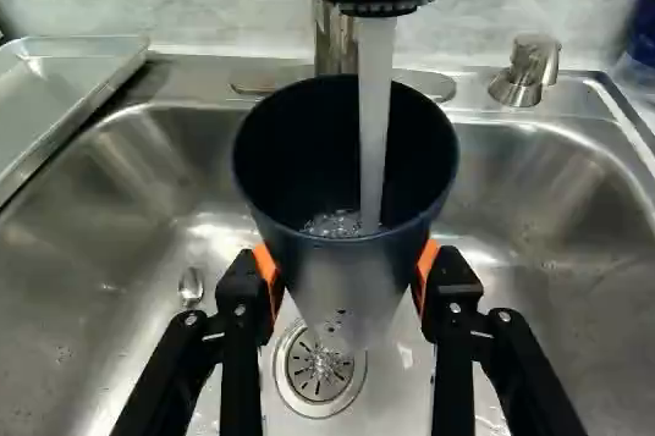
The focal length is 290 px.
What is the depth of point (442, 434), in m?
0.08
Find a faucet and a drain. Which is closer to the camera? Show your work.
Faucet: at (519, 84), depth: about 30.4 cm
Drain: at (318, 379), depth: about 35.0 cm
Comparison: 30.4 < 35.0
Answer: faucet
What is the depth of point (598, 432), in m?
0.24
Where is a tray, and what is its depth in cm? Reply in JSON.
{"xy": [20, 103], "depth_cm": 35.3}
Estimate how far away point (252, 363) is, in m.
0.10
